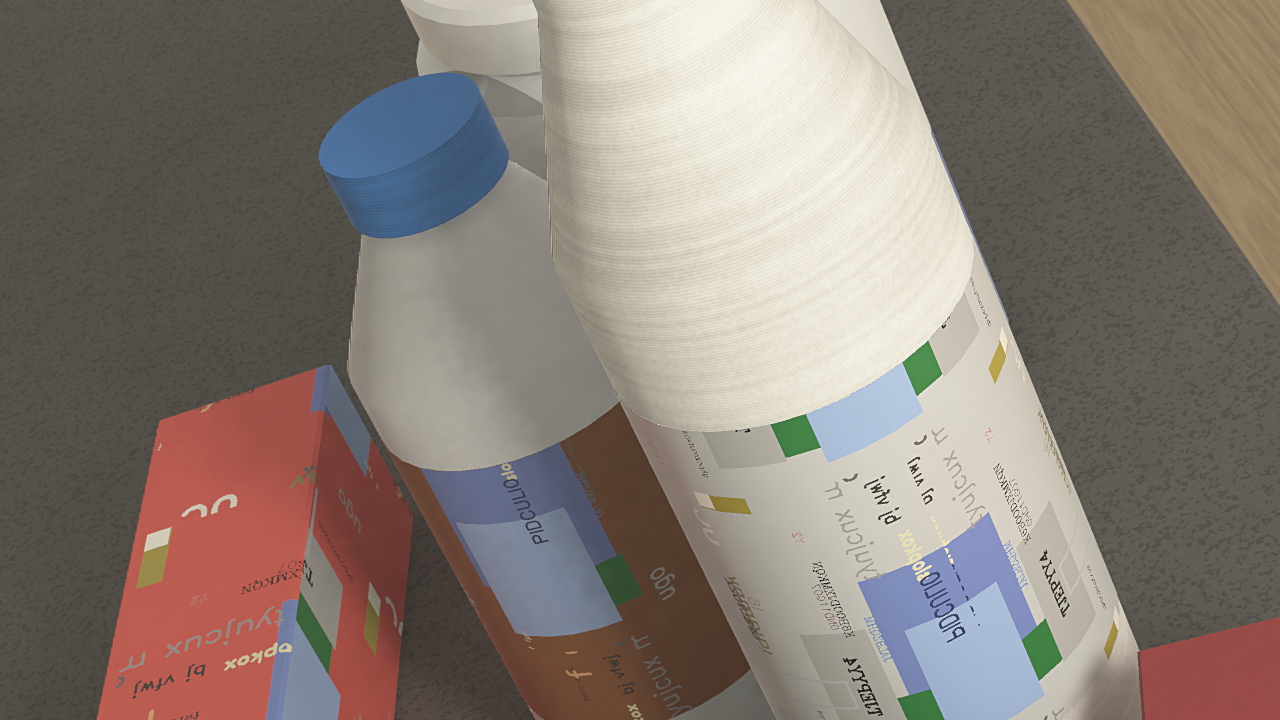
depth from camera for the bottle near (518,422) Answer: around 55.8 centimeters
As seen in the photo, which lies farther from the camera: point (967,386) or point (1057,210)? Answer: point (1057,210)
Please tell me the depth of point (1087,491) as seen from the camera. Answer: around 62.7 centimeters
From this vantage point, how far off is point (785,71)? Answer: around 46.3 centimeters
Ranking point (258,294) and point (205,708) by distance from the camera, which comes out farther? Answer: point (258,294)
